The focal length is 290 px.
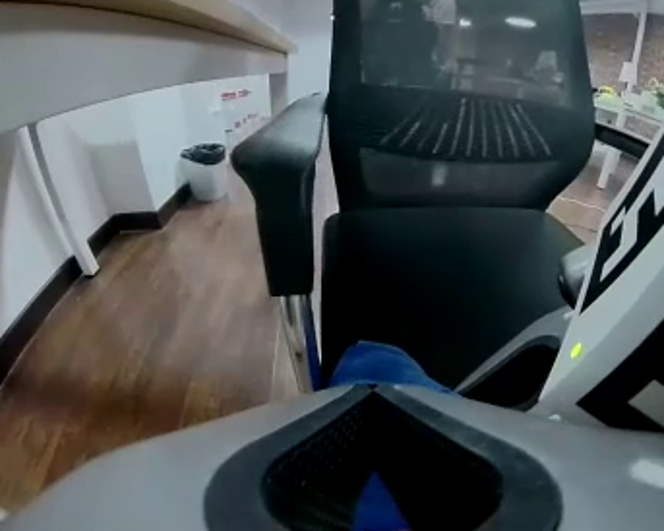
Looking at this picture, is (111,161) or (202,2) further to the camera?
(111,161)

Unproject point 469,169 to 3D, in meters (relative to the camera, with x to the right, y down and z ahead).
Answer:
(0.246, -0.172, 0.473)

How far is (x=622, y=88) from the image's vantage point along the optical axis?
1.661 m

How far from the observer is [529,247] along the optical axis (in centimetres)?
43.4

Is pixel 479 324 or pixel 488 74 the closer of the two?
pixel 479 324

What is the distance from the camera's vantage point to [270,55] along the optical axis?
0.466 metres

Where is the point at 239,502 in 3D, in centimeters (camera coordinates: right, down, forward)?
(-2.0, 4.8, 5.0)

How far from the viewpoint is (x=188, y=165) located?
1.531 meters

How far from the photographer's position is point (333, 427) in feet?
0.281

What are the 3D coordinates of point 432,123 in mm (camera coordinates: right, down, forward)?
(162, -234, 427)

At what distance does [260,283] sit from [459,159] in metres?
0.836

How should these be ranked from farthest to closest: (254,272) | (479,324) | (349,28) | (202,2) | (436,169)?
(254,272) → (436,169) → (349,28) → (479,324) → (202,2)

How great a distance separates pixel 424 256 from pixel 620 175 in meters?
3.712

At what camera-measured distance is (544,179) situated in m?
0.464

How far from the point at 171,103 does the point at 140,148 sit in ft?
1.244

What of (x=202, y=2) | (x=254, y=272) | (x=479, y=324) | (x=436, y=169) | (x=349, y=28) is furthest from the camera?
(x=254, y=272)

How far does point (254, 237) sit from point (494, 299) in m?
1.167

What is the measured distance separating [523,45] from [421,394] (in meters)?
0.590

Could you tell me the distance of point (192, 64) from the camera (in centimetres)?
20.6

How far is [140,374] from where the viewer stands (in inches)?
29.79

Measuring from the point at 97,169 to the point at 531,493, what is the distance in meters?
1.692

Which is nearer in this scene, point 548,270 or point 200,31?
point 200,31

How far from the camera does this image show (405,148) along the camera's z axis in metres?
0.445
